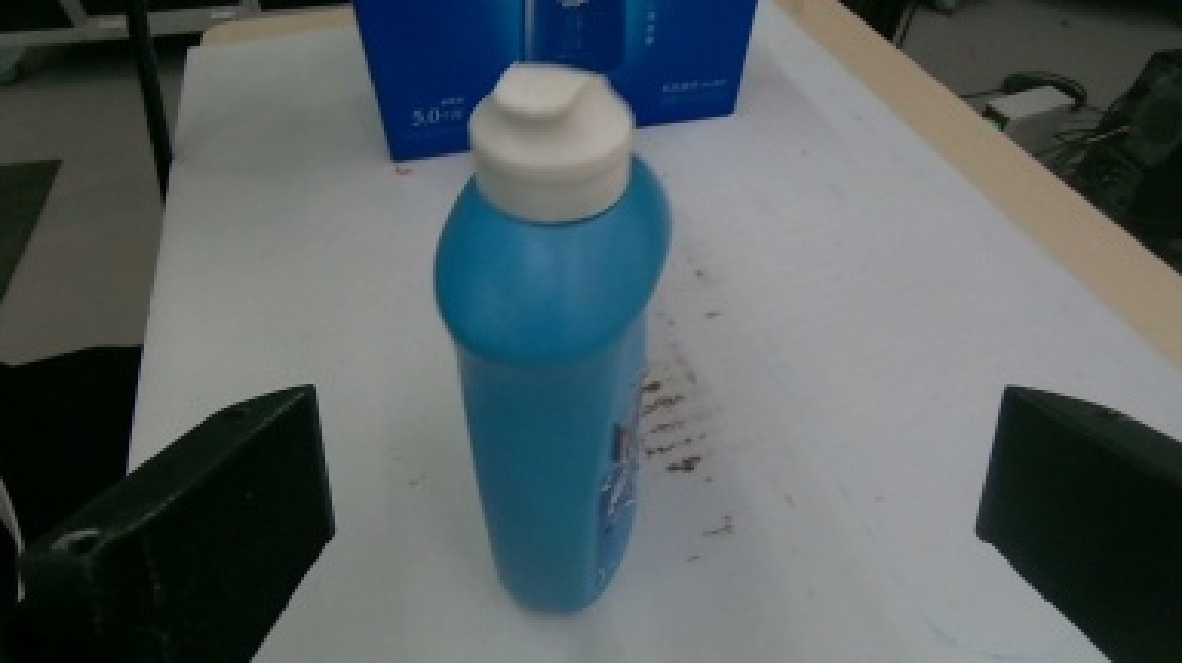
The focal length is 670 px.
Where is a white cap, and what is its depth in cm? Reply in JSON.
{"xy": [554, 118], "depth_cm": 12.5}
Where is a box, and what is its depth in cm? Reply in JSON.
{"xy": [661, 44], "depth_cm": 42.8}
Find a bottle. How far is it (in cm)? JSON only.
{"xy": [554, 240], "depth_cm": 13.6}
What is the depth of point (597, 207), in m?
0.135
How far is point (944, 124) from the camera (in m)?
0.518
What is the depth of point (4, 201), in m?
1.477
